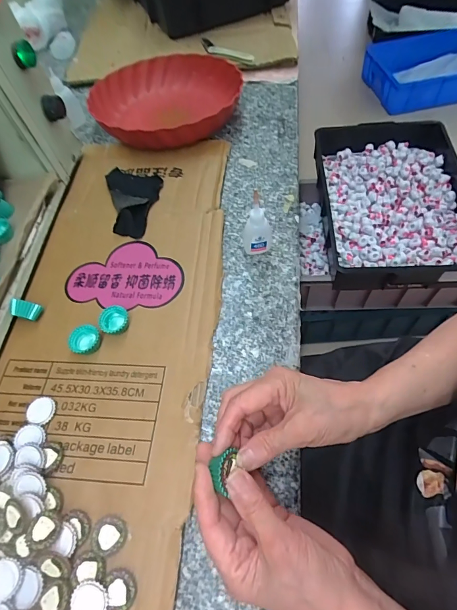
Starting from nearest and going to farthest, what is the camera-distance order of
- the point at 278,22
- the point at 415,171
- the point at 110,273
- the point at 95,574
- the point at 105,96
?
the point at 95,574
the point at 110,273
the point at 105,96
the point at 278,22
the point at 415,171

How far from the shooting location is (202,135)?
0.552 m

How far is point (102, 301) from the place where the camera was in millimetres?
435

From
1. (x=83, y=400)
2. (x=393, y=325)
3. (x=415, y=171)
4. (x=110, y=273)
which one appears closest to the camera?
(x=83, y=400)

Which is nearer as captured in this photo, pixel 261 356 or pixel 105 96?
pixel 261 356

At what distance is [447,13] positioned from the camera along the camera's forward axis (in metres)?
1.925

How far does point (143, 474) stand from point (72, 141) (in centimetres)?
48.1

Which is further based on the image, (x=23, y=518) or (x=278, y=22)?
(x=278, y=22)

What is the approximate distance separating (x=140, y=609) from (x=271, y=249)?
375 millimetres

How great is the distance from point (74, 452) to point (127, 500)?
0.070 metres

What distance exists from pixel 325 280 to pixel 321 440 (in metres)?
0.686

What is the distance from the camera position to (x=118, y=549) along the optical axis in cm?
29.5

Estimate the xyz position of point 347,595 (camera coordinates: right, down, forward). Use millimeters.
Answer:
(76, 185, 234)

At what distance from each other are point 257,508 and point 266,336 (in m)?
0.182

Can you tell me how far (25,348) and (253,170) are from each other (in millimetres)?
387

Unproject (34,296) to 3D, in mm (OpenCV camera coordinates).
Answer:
(-233, -10, 441)

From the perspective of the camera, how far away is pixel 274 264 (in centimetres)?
45.2

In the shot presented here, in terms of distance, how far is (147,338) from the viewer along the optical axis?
40.4 centimetres

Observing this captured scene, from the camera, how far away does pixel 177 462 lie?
0.333m

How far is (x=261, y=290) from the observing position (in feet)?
1.419

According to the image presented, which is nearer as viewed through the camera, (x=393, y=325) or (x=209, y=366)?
(x=209, y=366)

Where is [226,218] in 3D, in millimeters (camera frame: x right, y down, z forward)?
(-2, -117, 497)

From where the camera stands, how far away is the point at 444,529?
0.296m
